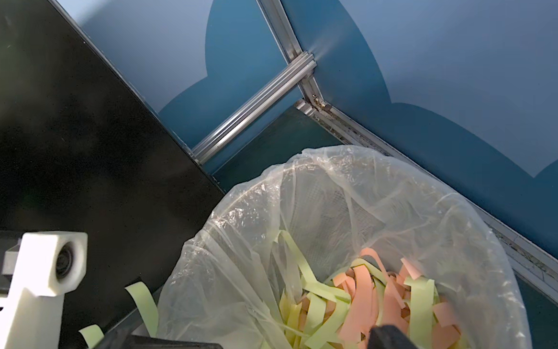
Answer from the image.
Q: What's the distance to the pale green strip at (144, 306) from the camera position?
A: 36.8 cm
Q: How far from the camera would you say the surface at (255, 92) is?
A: 73.4 cm
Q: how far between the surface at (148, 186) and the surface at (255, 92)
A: 45.8 cm
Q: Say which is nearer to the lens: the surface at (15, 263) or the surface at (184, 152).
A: the surface at (15, 263)
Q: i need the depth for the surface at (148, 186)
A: 32.4 cm
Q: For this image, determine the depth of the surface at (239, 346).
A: 30.1 cm
